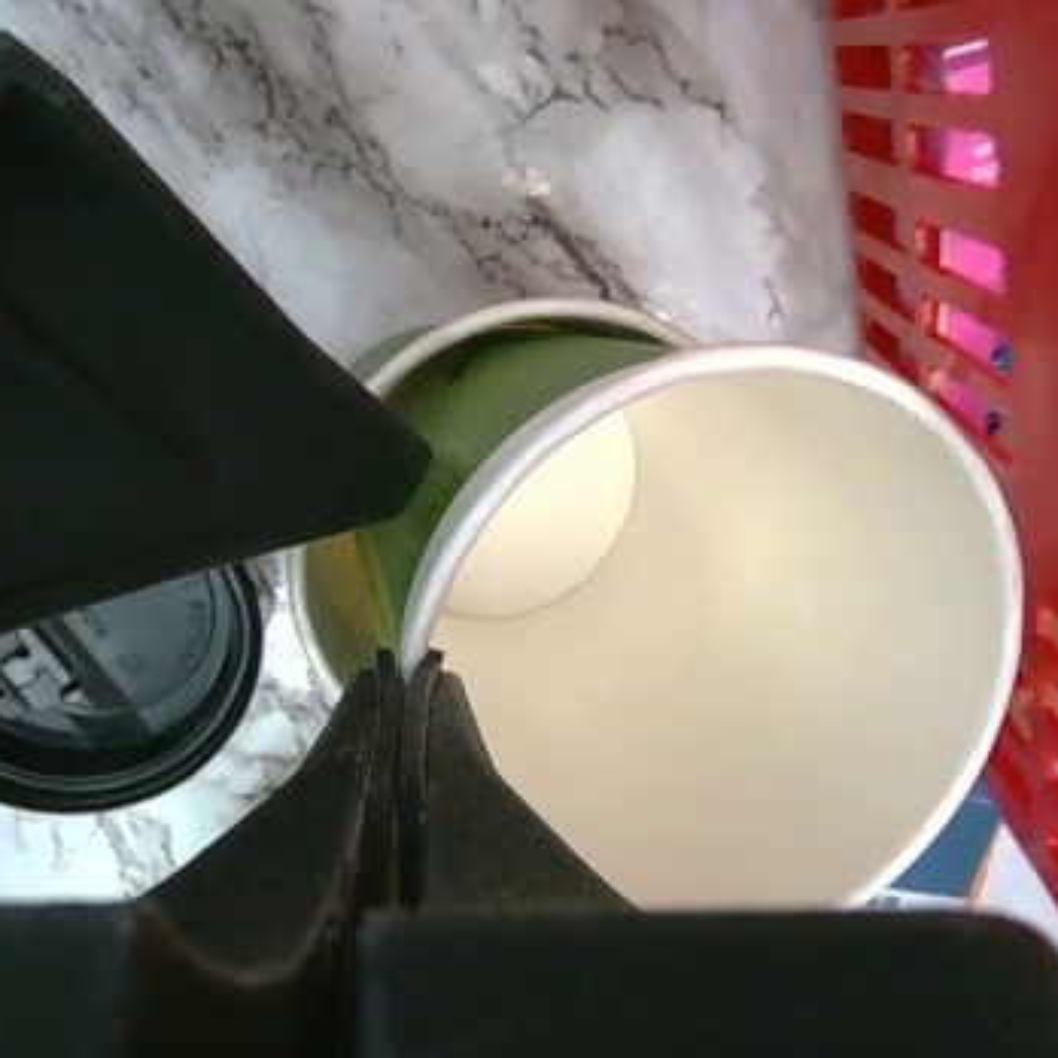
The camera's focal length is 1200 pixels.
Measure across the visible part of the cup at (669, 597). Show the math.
Physical span ≈ 8.7 cm
Edge pixels: (425, 489), (992, 740)
Span in pixels = √((992 - 425)² + (740 - 489)²) = 620 px
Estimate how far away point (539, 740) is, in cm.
20.3
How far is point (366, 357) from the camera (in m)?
0.303
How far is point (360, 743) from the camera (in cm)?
11.4
